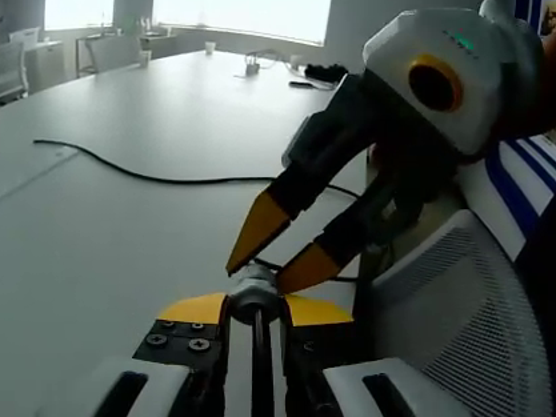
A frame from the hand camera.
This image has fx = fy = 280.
Question: What distance is the surface at (x=446, y=284) from the camera at? Give it in inches.
Answer: 10.3 in

Question: The surface at (x=258, y=159) — depth? Give it in inches.
Answer: 23.2 in

Question: Is the surface at (x=162, y=69) further back in the scene than the surface at (x=182, y=164)? Reply YES or NO.
Answer: YES

Question: What is the distance between the camera and the surface at (x=168, y=136)? Give it in inches.
Answer: 24.0 in

Question: How far is the surface at (x=316, y=245) from me, looking through this camera? Give it in inches.
Answer: 5.7 in

Question: Are the camera and the surface at (x=459, y=227) separated by more than 20 in? Reply YES or NO.
Answer: NO

